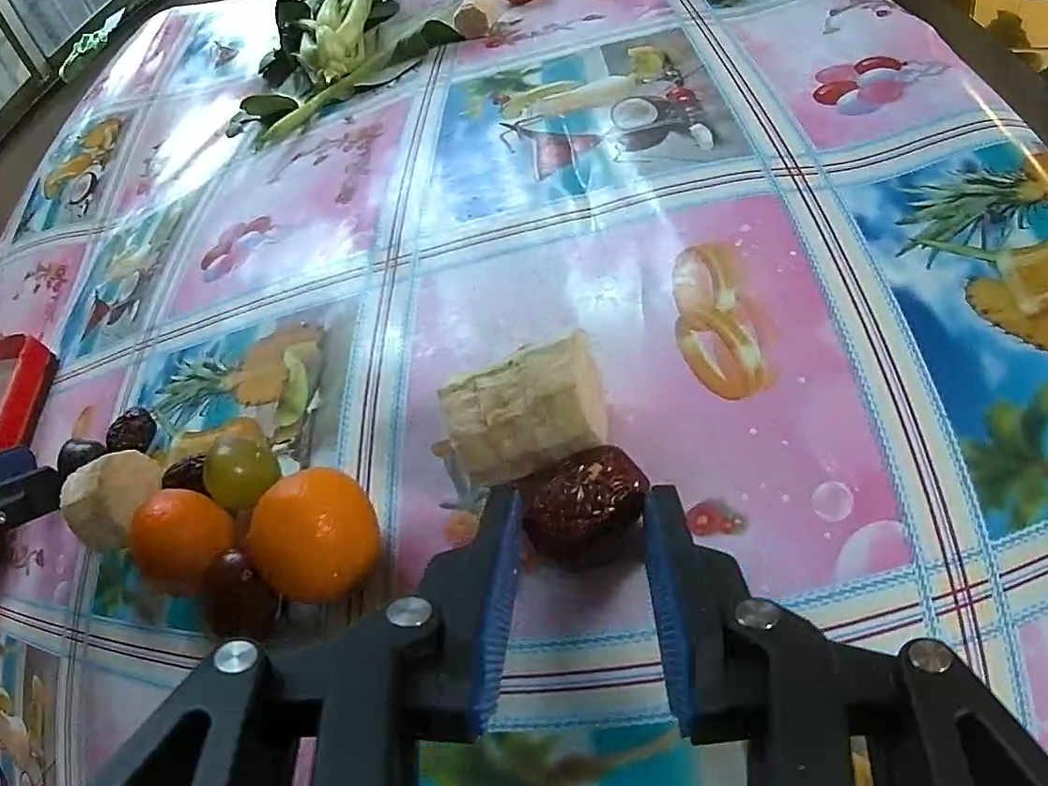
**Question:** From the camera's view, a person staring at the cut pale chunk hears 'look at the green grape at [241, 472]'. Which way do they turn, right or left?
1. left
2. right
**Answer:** 1

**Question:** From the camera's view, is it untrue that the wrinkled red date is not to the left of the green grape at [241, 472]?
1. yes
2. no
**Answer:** 2

